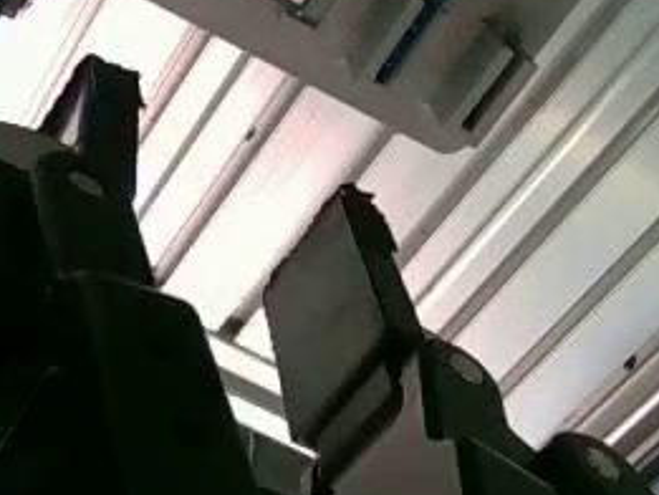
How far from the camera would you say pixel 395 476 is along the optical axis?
112 mm

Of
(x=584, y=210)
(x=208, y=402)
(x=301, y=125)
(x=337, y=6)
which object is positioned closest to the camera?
(x=208, y=402)

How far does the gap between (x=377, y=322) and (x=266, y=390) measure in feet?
1.057

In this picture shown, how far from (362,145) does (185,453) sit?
12.59 inches

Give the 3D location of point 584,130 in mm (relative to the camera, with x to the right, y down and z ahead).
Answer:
(95, -44, 400)

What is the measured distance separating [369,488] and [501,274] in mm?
320

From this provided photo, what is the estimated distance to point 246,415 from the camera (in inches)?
17.61

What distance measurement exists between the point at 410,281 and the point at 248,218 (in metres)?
0.074

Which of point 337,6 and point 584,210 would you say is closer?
point 337,6

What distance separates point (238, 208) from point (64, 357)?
1.030 ft

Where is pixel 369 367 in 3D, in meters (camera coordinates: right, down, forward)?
(0.005, 0.015, 0.129)

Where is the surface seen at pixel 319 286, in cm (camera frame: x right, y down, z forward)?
(-0.2, 0.6, 14.7)

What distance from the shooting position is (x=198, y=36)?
1.181 feet

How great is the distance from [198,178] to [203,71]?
4.4cm

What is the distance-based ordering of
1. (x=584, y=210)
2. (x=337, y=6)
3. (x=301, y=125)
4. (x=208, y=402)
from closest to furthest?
(x=208, y=402) < (x=337, y=6) < (x=301, y=125) < (x=584, y=210)

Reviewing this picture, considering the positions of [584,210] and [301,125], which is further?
[584,210]

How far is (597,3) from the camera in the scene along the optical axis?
0.373 metres

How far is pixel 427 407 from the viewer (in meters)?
0.116

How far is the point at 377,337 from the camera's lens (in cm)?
12.8

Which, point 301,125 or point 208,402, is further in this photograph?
point 301,125

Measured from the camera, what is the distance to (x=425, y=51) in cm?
36.2

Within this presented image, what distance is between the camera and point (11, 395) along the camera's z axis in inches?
3.84

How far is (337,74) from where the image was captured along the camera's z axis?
0.365m
